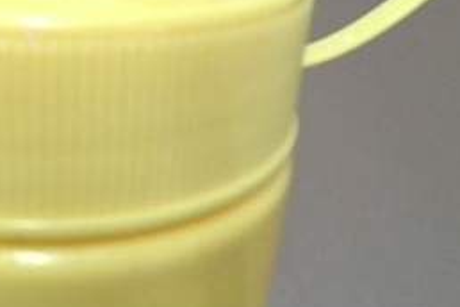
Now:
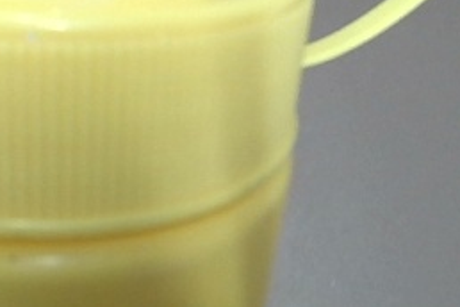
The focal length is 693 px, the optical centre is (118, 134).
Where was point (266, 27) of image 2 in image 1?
moved
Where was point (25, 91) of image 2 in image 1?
moved
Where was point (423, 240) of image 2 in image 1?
[353, 273]
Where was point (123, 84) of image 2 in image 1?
moved
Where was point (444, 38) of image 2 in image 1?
[332, 79]
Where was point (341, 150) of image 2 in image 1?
hidden
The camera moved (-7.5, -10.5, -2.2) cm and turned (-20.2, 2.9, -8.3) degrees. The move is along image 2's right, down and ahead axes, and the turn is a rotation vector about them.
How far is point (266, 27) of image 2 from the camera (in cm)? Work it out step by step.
Match in image 1: it moved, so can't triangulate
Depth ~ 17.0 cm
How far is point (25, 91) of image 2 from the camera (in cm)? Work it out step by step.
Match in image 1: it moved, so can't triangulate
Depth ~ 6.2 cm
